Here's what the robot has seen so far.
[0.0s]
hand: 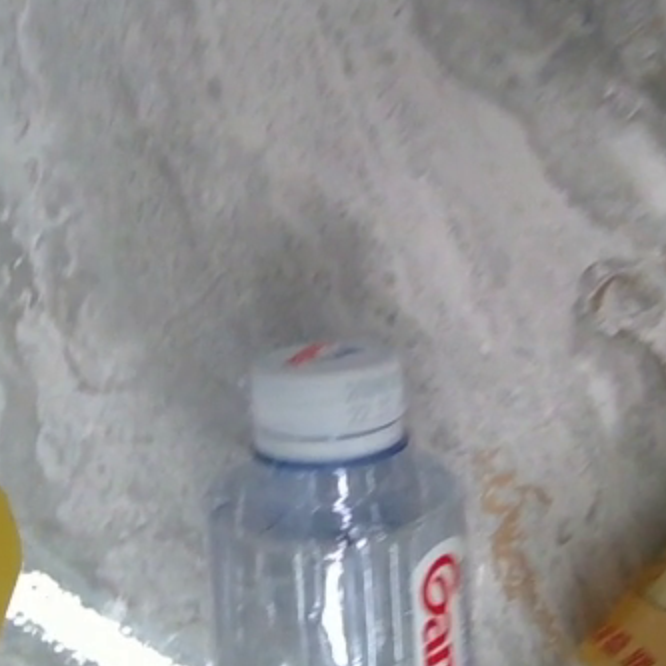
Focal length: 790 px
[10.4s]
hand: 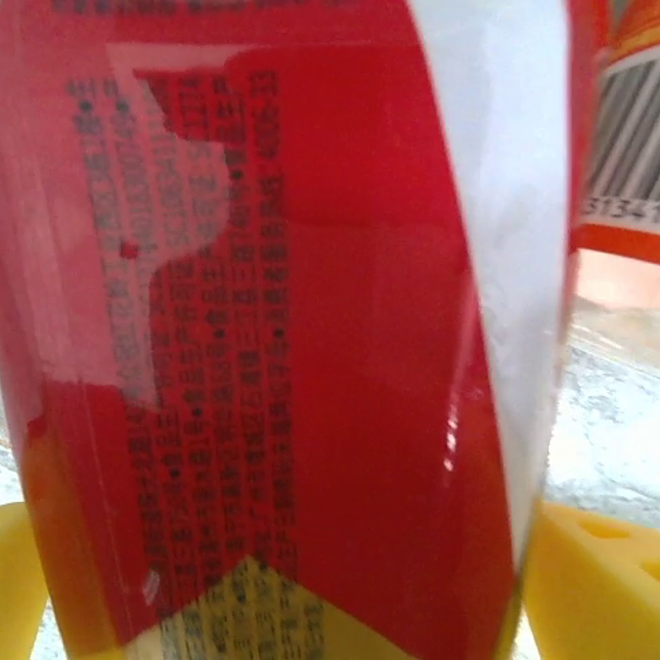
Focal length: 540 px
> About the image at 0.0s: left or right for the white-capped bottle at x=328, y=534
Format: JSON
{"value": "left"}
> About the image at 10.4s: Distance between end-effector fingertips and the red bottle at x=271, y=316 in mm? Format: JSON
{"value_mm": 59}
